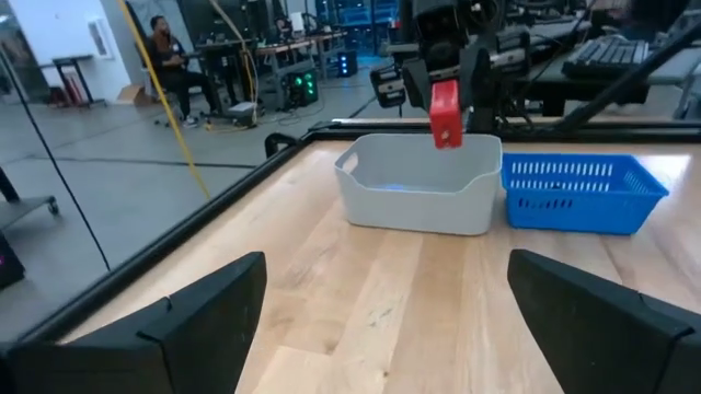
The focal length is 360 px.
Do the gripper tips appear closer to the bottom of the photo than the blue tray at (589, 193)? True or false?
True.
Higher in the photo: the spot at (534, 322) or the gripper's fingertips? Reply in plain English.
In the photo, the gripper's fingertips appear higher than the spot at (534, 322).
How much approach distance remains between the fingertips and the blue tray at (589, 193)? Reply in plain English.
Along where the gripper points, the separation between its tips and the blue tray at (589, 193) is 10 in.
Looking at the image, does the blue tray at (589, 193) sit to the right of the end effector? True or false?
True.
